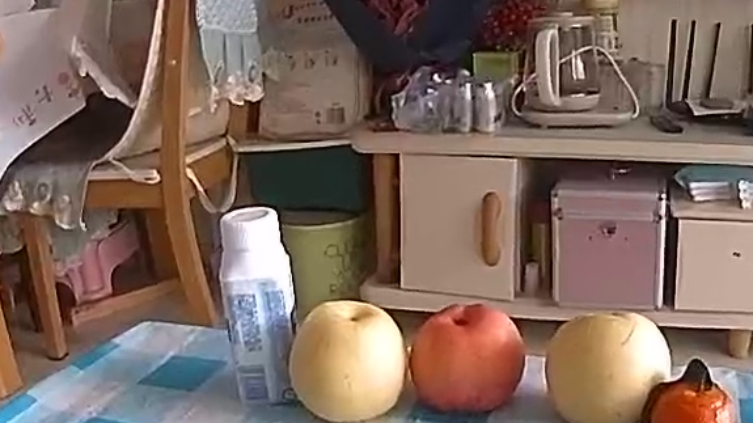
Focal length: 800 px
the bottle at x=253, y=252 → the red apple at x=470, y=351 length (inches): 6
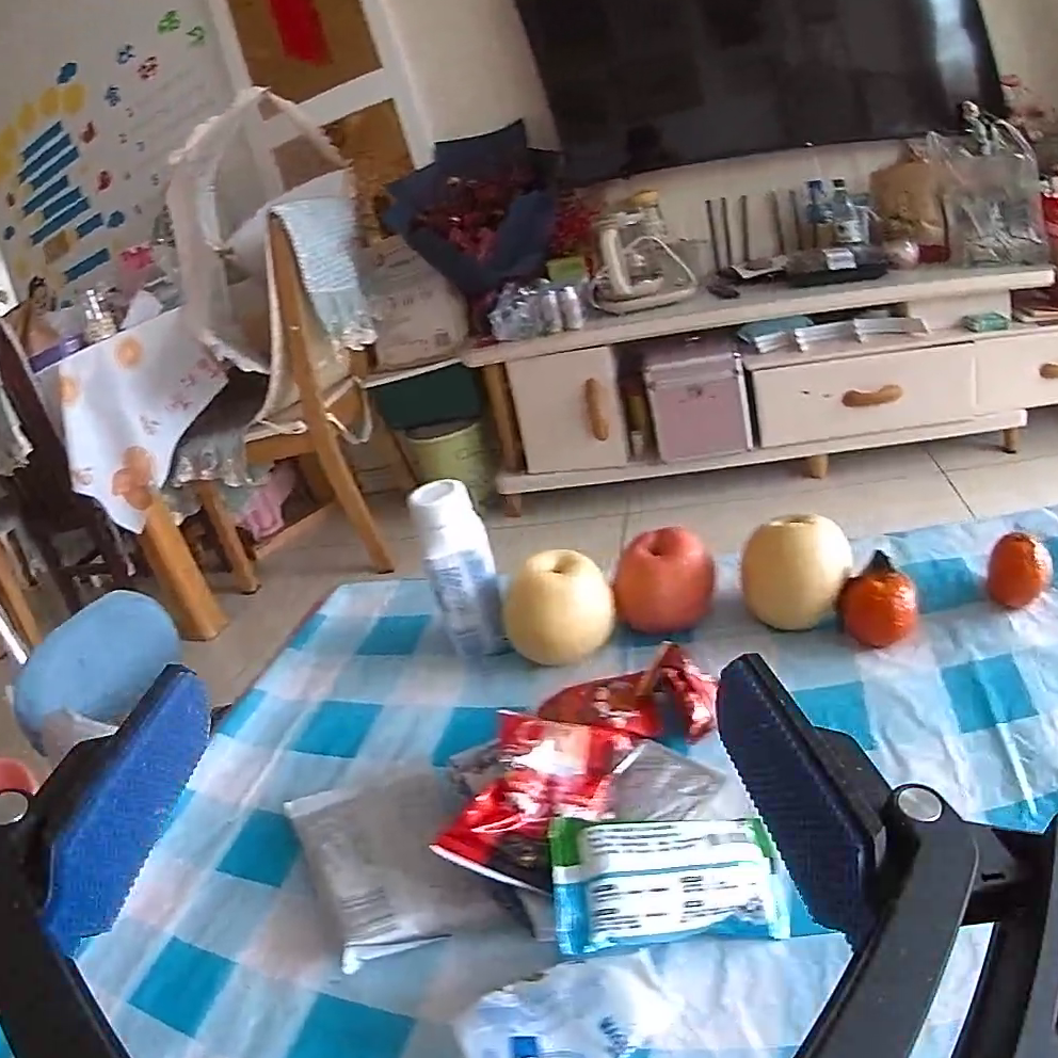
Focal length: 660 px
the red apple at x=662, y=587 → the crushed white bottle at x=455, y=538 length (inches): 6
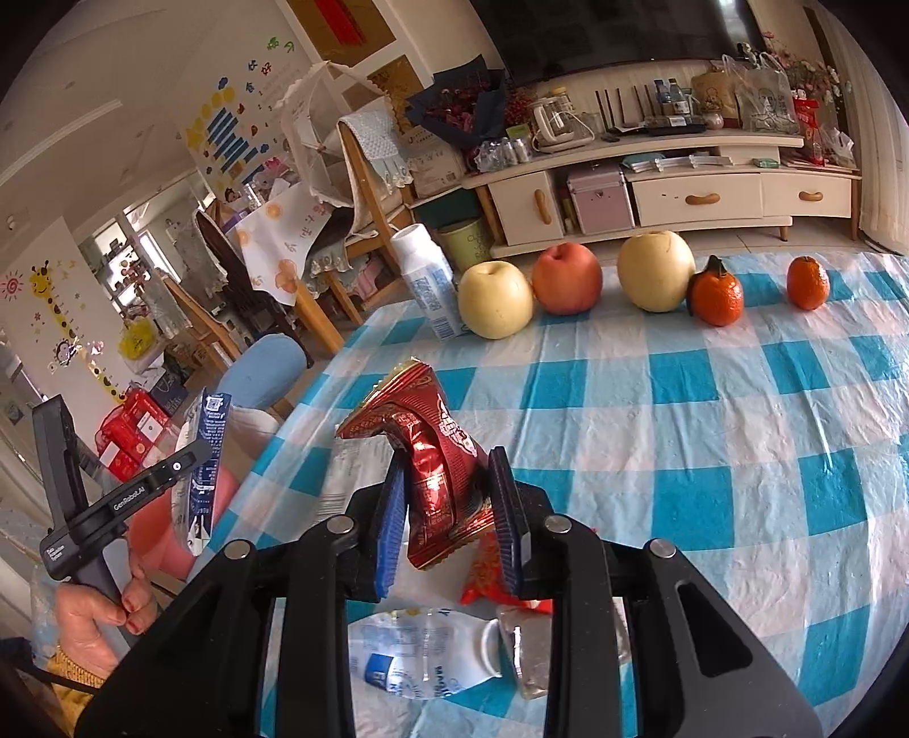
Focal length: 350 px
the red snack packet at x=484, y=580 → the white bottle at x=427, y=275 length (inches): 11
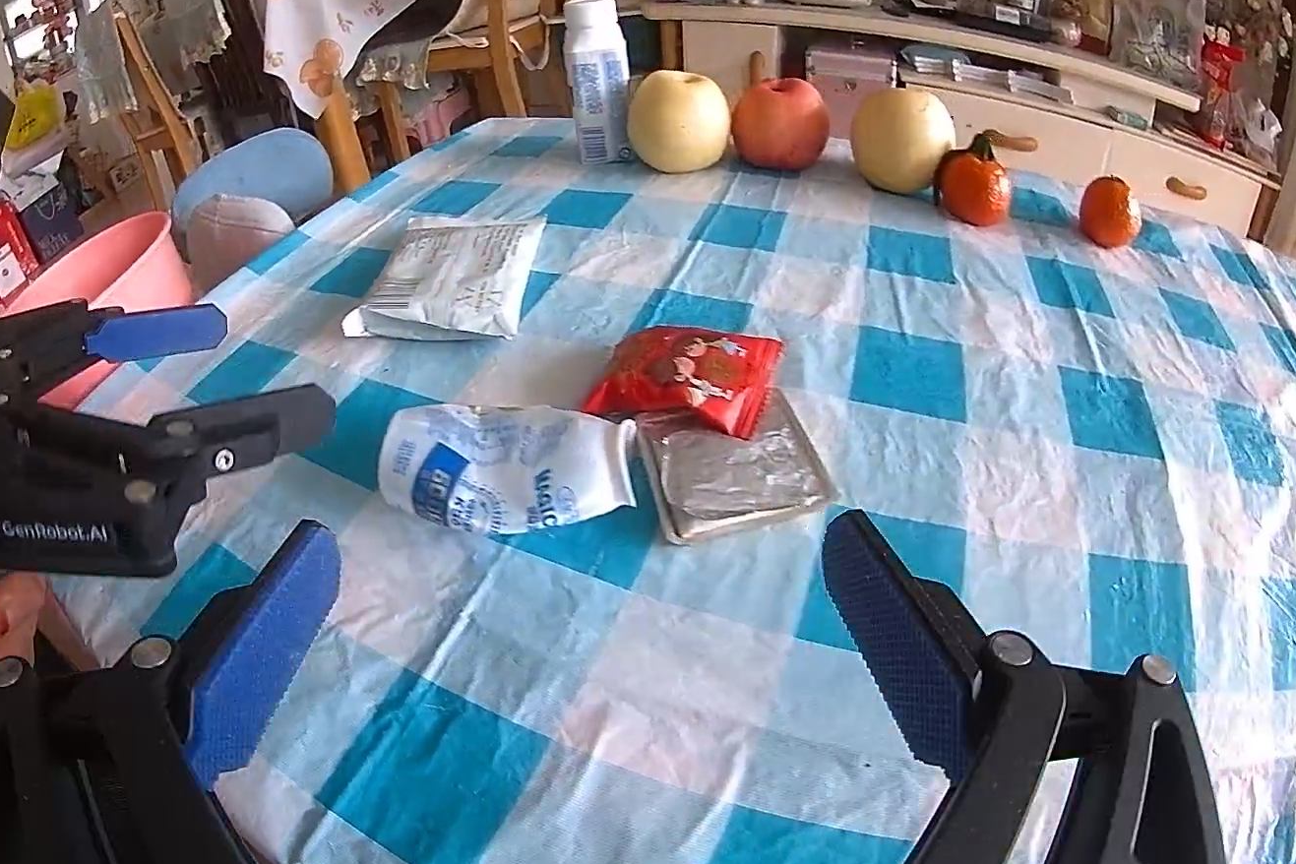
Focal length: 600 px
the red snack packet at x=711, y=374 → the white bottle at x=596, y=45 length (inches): 12
